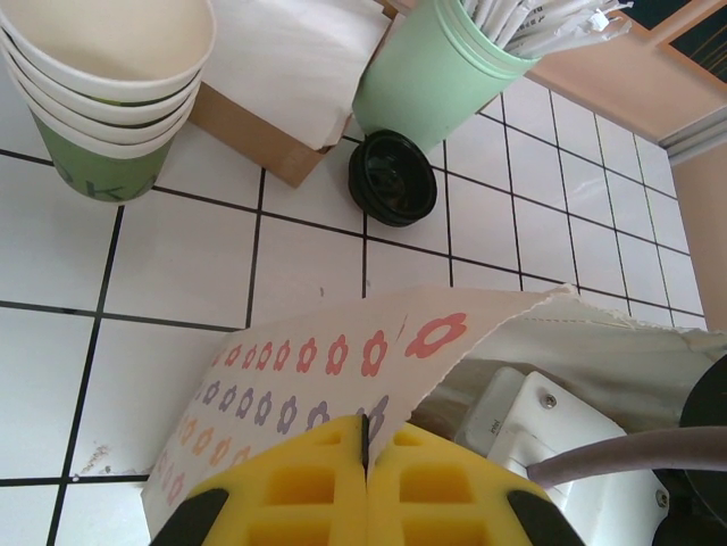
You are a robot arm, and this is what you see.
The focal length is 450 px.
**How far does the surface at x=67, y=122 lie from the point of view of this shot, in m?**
The camera is 0.214m from the surface at x=67, y=122.

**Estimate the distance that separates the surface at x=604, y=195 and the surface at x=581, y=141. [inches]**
Close to 3.3in.

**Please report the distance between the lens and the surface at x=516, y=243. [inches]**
About 20.3in.

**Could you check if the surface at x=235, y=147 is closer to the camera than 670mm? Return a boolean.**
True

